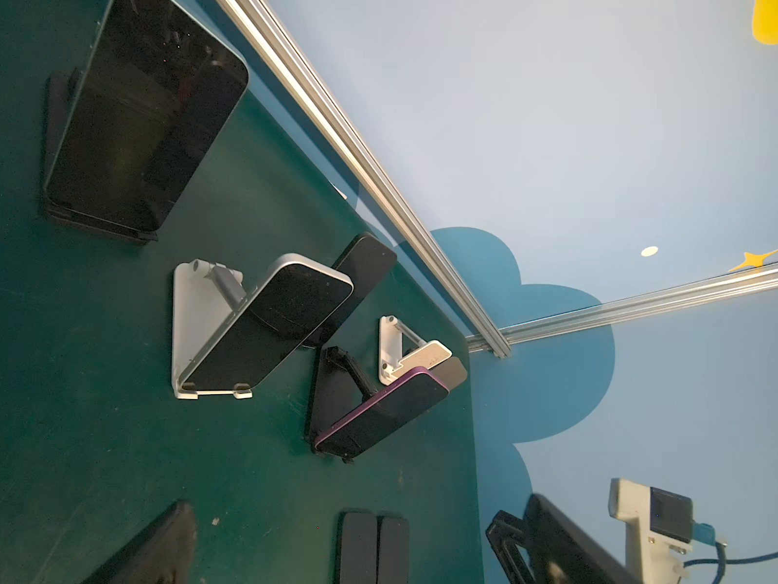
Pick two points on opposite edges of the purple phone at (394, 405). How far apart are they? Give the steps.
Physical size ≈ 14.6 cm
Edges: (324, 452), (436, 378)
Apparent size = √((436 - 324)² + (452 - 378)²) = 134 px
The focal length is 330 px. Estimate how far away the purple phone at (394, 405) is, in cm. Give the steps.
Distance = focal length · physical size / apparent size = 330 · 14.6 / 134 = 36.0 cm
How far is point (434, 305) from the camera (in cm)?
74.3
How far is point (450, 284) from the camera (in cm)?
64.9
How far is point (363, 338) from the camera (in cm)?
49.6
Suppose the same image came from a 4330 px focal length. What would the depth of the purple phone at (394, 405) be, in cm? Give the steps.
Distance = focal length · physical size / apparent size = 4330 · 14.6 / 134 = 471.8 cm
